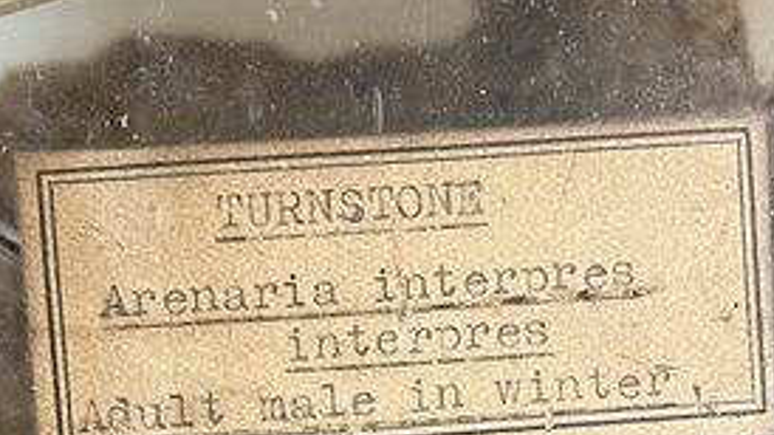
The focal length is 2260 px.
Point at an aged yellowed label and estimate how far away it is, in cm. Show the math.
Pixel: (399, 298)
Opposite edges: (32, 320), (766, 281)
Span in pixels = sqrt((766 - 32)^2 + (320 - 281)^2) = 735 px
Real span: about 6.2 cm
Distance = focal length * real span / span in pixels = 2260 * 6.2 / 735 = 19.1 cm
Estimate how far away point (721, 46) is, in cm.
19.2
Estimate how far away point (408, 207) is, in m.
0.190
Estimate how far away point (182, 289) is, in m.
0.189
